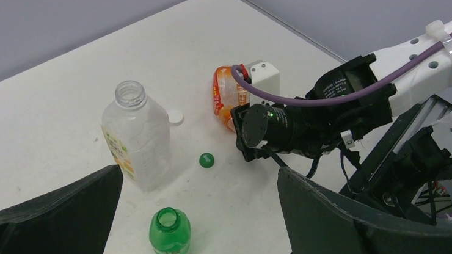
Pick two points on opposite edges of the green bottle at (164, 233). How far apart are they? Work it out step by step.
Real size ≈ 5.3 cm
Endpoints: (149, 233), (190, 233)
Size in pixels = 190 - 149 = 41 px
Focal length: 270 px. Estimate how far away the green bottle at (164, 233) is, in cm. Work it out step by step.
Distance = focal length · real size / size in pixels = 270 · 5.3 / 41 = 34.9 cm
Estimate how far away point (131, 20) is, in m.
0.76
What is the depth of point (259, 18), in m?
0.83
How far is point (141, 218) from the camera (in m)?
0.47
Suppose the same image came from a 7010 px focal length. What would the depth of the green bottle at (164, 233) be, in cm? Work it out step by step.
Distance = focal length · real size / size in pixels = 7010 · 5.3 / 41 = 906.2 cm
